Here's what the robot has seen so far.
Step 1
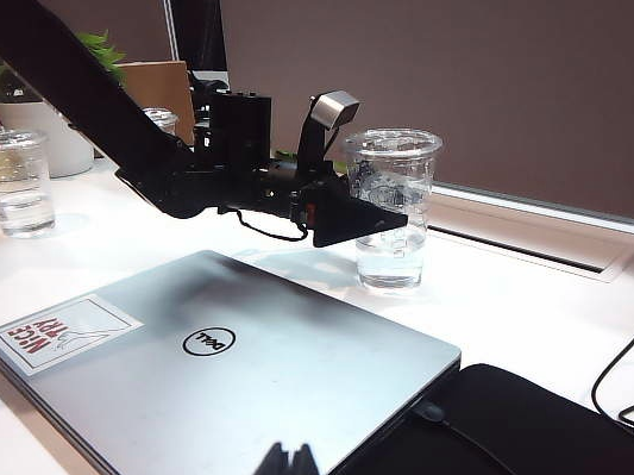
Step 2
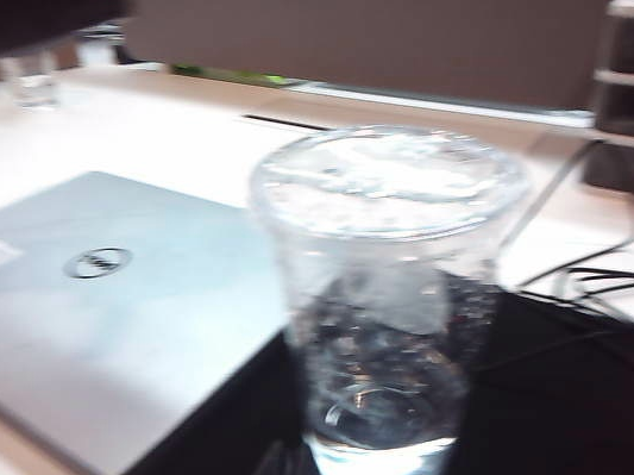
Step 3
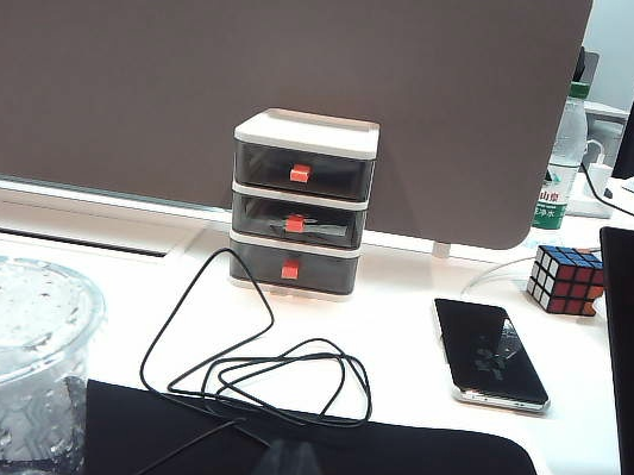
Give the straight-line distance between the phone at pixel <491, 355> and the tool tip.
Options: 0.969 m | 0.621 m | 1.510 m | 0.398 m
0.398 m

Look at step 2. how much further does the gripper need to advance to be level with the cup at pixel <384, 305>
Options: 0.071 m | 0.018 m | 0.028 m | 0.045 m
0.071 m

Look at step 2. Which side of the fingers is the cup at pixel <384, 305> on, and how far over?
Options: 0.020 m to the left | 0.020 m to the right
0.020 m to the right

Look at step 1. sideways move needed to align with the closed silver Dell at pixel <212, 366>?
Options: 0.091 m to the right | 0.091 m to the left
0.091 m to the left

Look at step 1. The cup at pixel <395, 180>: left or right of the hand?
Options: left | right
right

